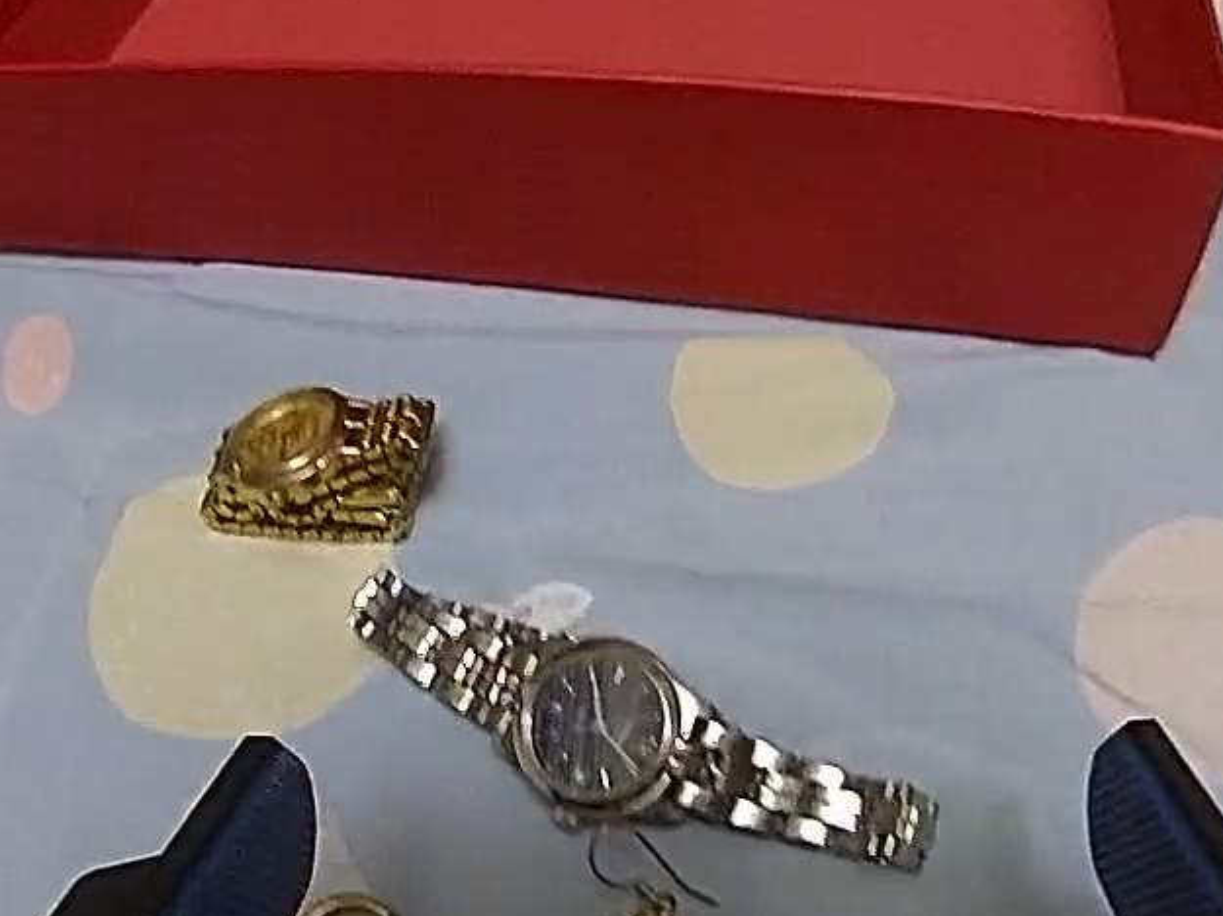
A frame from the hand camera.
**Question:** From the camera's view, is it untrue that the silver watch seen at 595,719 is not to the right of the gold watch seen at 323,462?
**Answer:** yes

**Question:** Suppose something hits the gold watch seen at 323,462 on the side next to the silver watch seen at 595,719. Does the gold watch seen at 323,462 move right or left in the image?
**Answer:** left

